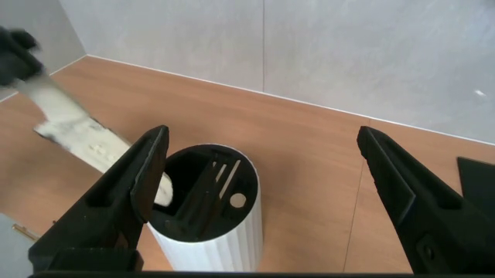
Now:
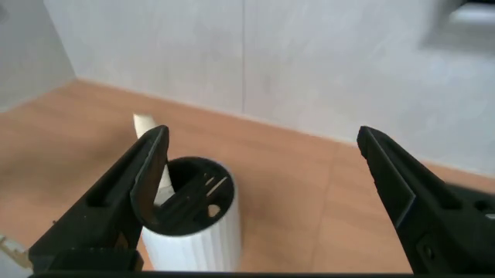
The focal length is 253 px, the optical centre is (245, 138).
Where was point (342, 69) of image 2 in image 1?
[378, 37]
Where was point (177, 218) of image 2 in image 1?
[192, 220]
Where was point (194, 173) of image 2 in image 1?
[210, 165]
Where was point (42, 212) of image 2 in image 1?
[59, 199]
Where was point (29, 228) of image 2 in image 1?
[47, 215]
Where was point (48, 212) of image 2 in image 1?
[65, 199]
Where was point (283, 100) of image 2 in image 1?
[307, 75]
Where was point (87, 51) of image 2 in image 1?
[94, 27]
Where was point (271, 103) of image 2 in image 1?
[294, 79]
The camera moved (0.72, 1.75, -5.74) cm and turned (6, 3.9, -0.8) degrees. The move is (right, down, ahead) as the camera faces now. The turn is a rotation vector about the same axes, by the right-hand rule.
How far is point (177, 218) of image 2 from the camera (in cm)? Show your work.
Match in image 1: (192, 220)
Lens distortion: small
Corrected for the turn = (192, 220) rotated by (-6, -3.9, 0.8) degrees = (170, 251)
Parallax in y = 251 - 218 = 33 px
Pixels from centre = 251 - 138 = 113 px
Depth = (focal length × move down - pixels from centre × move ahead) / parallax = (253 × 1.75 - 113 × (-5.74)) / 33 = (442.75 - (-648.62)) / 33 = 1091.37 / 33 = 33.1 cm
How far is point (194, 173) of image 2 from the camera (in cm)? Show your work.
Match in image 1: (210, 165)
Lens distortion: small
Corrected for the turn = (210, 165) rotated by (-6, -3.9, 0.8) degrees = (191, 192)
Parallax in y = 192 - 173 = 19 px
Pixels from centre = 192 - 138 = 54 px
Depth = (focal length × move down - pixels from centre × move ahead) / parallax = (253 × 1.75 - 54 × (-5.74)) / 19 = (442.75 - (-309.96)) / 19 = 752.71 / 19 = 39.6 cm
